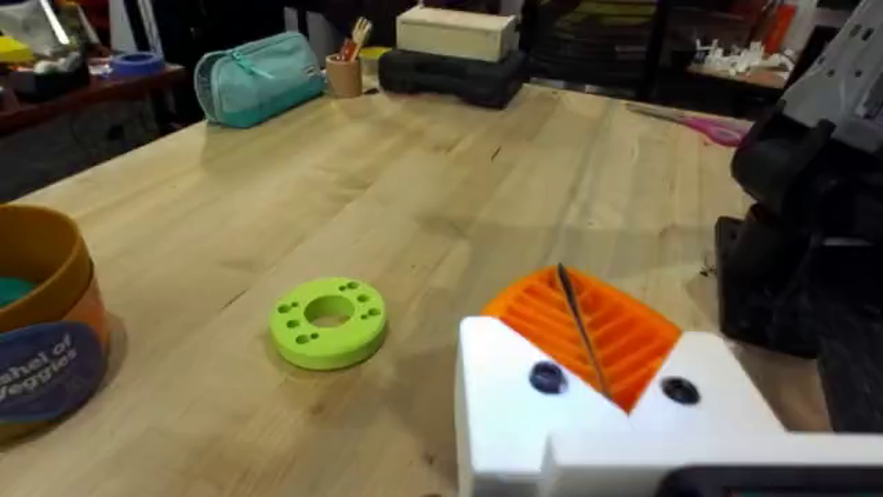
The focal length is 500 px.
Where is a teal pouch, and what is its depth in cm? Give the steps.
Location: (258, 78)
Edge pixels: (248, 43), (268, 118)
Size in the image = √((268 - 248)² + (118 - 43)²) = 78 px
True size ≈ 11.4 cm
Depth = focal length · true size / size in the image = 500 · 11.4 / 78 = 73.1 cm
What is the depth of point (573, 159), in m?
0.70
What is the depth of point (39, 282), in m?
0.37
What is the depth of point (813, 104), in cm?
37.1
